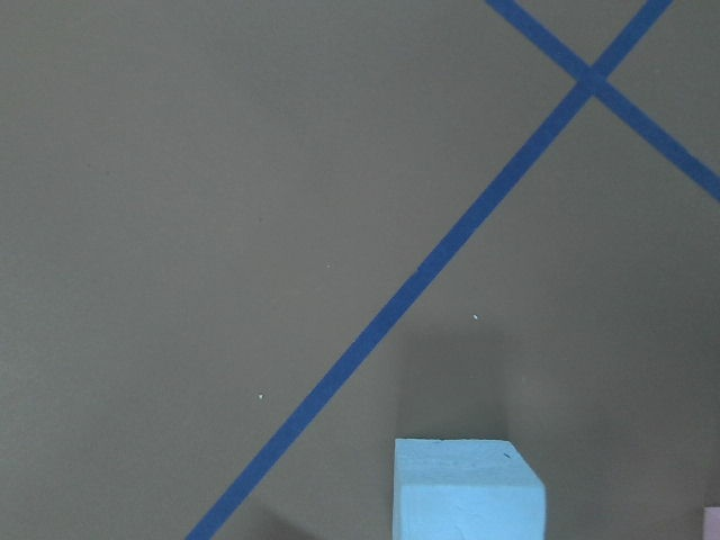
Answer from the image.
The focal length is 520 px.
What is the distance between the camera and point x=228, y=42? 26 cm
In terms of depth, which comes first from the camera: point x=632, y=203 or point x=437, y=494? point x=437, y=494
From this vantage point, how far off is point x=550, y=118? 26 cm
